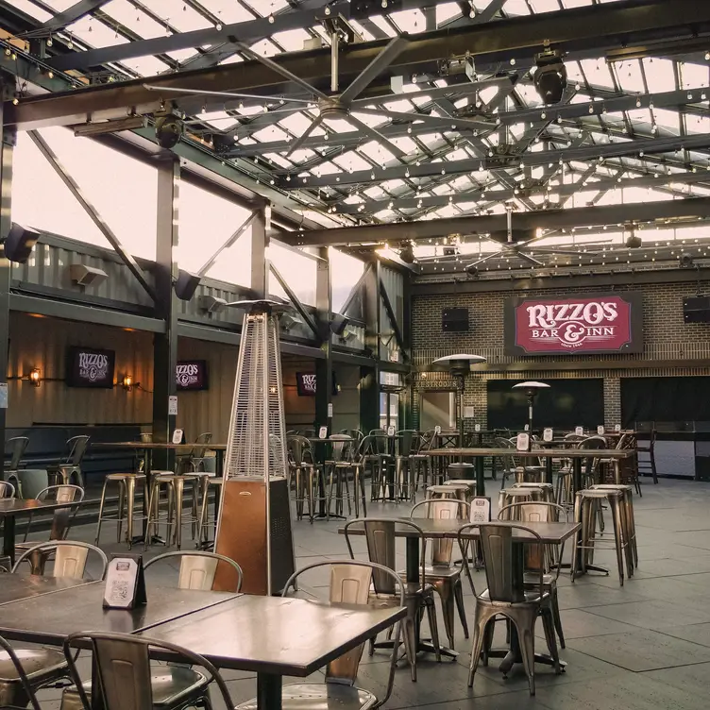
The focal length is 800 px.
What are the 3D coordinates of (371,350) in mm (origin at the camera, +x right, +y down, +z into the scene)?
(352, -91, 17094)

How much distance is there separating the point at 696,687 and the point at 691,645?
79 cm

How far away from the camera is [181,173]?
1118 centimetres

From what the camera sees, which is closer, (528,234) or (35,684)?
(35,684)

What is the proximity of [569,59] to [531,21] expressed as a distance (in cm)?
67

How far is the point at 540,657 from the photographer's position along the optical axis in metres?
4.15

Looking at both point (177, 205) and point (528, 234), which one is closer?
point (177, 205)

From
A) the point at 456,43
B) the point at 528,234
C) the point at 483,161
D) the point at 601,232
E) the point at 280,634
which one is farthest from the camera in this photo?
the point at 601,232

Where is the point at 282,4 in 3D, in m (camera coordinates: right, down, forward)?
(-0.74, -3.58, 8.20)

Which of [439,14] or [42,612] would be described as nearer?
[42,612]

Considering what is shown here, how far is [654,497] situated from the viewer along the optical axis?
40.9 ft

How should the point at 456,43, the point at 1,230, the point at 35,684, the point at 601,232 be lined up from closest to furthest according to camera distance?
the point at 35,684, the point at 456,43, the point at 1,230, the point at 601,232

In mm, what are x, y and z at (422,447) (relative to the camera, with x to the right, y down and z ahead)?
(1151, 1569, 13672)

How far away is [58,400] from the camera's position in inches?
483

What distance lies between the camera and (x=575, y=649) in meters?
4.47

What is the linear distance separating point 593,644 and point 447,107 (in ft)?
25.1

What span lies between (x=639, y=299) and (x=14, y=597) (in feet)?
51.9

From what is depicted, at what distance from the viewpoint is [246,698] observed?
146 inches

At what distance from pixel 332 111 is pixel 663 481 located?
12.1 metres

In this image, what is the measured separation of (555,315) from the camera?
17.4 metres

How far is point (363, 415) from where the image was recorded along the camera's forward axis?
663 inches

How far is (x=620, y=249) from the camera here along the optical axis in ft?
53.7

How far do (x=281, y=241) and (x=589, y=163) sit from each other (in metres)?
6.71
